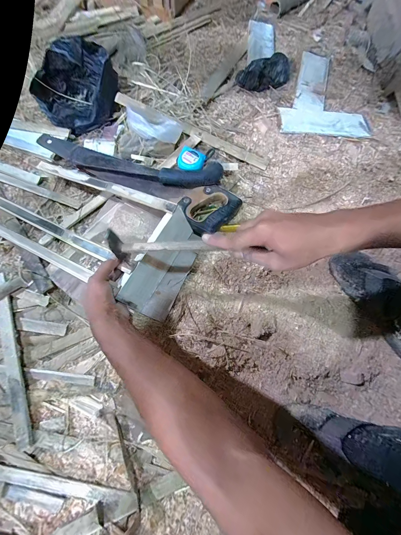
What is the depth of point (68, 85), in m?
0.529
